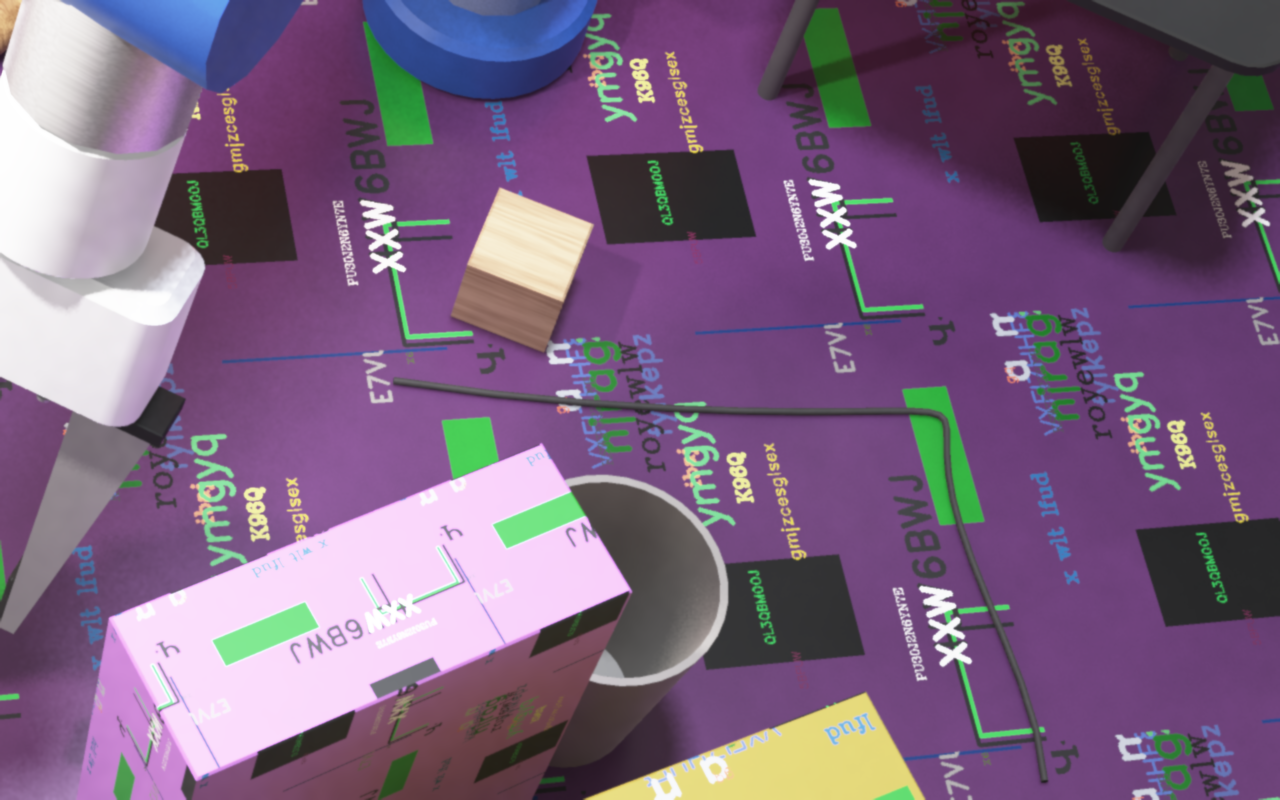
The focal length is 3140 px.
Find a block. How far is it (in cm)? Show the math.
Location: (521, 269)
Endpoints: (495, 333), (545, 206)
Apparent span = √((545 - 495)² + (333 - 206)²) = 136 px
Real span ≈ 5.7 cm
Depth = focal length × real span / apparent span = 3140 × 5.7 / 136 = 131.6 cm
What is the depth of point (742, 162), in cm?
137.5
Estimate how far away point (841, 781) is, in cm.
98.0
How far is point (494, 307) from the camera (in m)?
1.285
